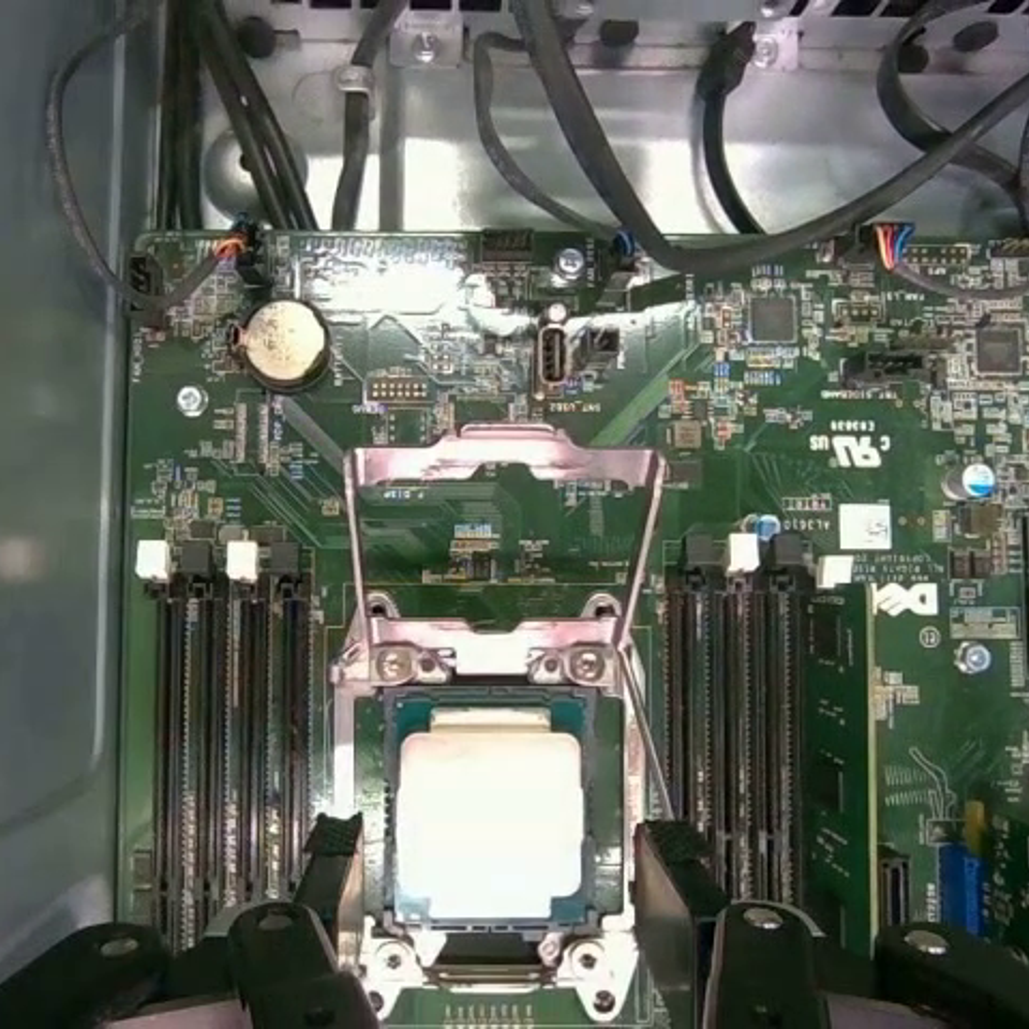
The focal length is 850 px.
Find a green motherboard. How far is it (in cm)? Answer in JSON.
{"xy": [839, 697], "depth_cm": 19.1}
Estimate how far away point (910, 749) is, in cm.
21.2
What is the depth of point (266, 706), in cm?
20.9
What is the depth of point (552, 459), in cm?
21.2
